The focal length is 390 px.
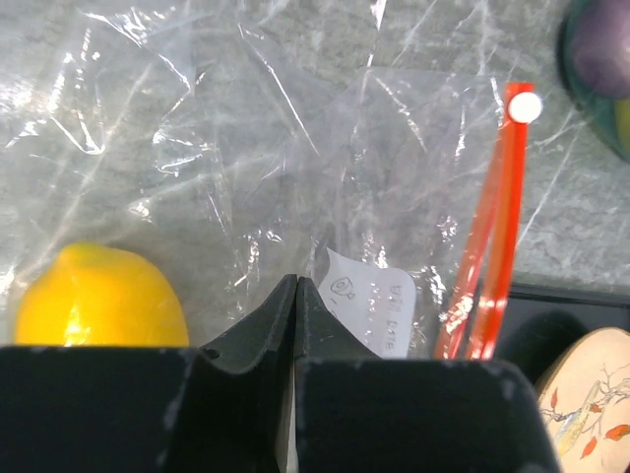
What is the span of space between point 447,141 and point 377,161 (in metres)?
0.06

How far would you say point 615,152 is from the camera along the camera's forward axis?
0.36 meters

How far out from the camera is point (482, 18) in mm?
271

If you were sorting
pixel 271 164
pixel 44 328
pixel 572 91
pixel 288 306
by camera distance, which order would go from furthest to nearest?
pixel 572 91, pixel 271 164, pixel 44 328, pixel 288 306

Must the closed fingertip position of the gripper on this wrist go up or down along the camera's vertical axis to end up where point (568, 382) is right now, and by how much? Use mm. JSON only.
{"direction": "down", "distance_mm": 122}

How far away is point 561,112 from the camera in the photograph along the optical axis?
1.050 feet

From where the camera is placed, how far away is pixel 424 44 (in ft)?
0.84

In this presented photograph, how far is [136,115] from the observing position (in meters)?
0.19

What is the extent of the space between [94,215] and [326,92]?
146 mm

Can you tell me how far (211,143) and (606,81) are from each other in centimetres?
28.9

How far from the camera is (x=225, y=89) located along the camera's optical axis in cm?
20.8

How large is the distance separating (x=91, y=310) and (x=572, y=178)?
1.246 feet

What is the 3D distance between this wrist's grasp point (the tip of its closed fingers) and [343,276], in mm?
33

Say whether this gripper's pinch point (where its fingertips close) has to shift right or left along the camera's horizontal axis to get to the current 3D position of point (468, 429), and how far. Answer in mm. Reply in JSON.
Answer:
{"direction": "right", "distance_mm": 18}

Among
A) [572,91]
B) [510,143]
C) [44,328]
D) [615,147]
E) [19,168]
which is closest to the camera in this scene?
[44,328]

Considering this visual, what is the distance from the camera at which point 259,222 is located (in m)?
0.23

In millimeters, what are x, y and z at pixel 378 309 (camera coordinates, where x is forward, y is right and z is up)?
(177, 30, -32)

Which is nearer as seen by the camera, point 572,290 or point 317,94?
point 317,94

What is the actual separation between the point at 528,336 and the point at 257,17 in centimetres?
33.8

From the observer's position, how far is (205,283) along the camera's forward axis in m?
0.22

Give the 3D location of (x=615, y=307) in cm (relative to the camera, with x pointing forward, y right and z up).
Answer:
(40.1, 31.8, -7.2)

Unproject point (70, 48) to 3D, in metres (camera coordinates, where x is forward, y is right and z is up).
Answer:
(0.177, -0.113, 0.088)

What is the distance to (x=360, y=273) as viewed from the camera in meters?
0.18

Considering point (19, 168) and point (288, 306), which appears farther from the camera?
point (19, 168)

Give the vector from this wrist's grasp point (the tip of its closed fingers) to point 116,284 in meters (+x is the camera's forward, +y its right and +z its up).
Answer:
(0.005, -0.073, 0.000)

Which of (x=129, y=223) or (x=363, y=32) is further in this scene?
(x=363, y=32)

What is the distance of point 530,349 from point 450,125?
0.22 meters
